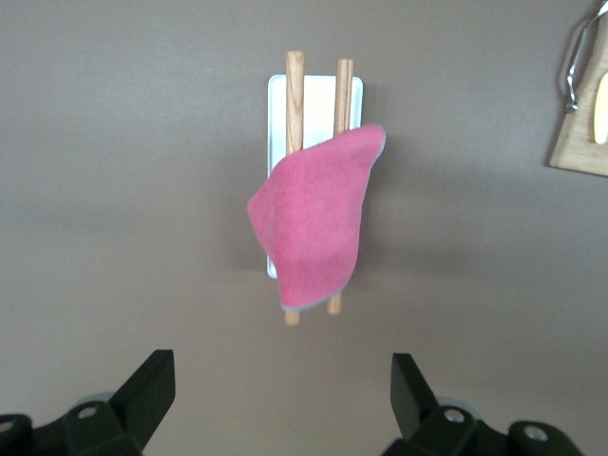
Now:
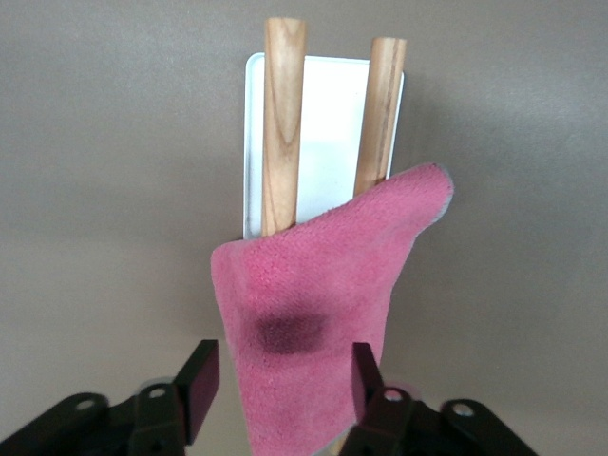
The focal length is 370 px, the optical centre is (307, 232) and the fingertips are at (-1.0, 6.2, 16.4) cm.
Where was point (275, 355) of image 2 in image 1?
[295, 220]
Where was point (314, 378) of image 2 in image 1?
[317, 243]
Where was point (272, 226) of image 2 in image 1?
[291, 149]
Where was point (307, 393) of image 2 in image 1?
[312, 252]
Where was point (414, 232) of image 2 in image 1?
[368, 163]
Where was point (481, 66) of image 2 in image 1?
[410, 77]
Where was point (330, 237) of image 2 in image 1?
[320, 153]
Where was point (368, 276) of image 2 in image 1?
[343, 183]
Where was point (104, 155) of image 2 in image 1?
[177, 142]
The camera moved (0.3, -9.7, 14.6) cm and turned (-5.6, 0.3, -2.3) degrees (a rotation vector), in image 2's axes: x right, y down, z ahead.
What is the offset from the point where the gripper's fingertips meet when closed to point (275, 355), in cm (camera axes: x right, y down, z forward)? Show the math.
Match in image 1: (295, 220)
Lens distortion: small
With the camera's turn undone = (295, 220) rotated by (5.6, -0.3, 2.3) degrees = (294, 183)
Disparity in y = 183 - 355 = -172 px
Pixels from centre = 183 - 232 = -49 px
Depth = (focal length × move down - pixels from centre × move ahead) / disparity = (370 × (-9.7) - (-49) × 14.6) / (-172) = (-3589 - (-715.4)) / (-172) = -2873.6 / (-172) = 16.7 cm
Right of the camera = (x - centre x) × depth / focal length = (275 - 307) × 16.7 / 370 = -1.4 cm
Down from the camera = (y - centre y) × depth / focal length = (355 - 232) × 16.7 / 370 = 5.6 cm
Offset = (right, down, depth) - fingertips = (-1.4, 5.6, 16.7) - (-1.0, 6.2, 16.4) = (-0.4, -0.6, 0.3) cm
Would the fingertips close on that exact spot? yes
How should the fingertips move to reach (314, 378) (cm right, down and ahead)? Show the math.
Match in image 1: (317, 243)
Lens distortion: small
With the camera's turn undone = (317, 243) rotated by (5.6, -0.3, 2.3) degrees = (315, 207)
Disparity in y = 207 - 378 = -171 px
Pixels from centre = 207 - 232 = -25 px
Depth = (focal length × move down - pixels from centre × move ahead) / disparity = (370 × (-9.7) - (-25) × 14.6) / (-171) = (-3589 - (-365)) / (-171) = -3224 / (-171) = 18.9 cm
Right of the camera = (x - centre x) × depth / focal length = (314 - 307) × 18.9 / 370 = 0.4 cm
Down from the camera = (y - centre y) × depth / focal length = (378 - 232) × 18.9 / 370 = 7.5 cm
Offset = (right, down, depth) - fingertips = (0.4, 7.5, 18.9) - (-1.0, 6.2, 16.4) = (1.4, 1.3, 2.5) cm
Would the fingertips close on that exact spot? no
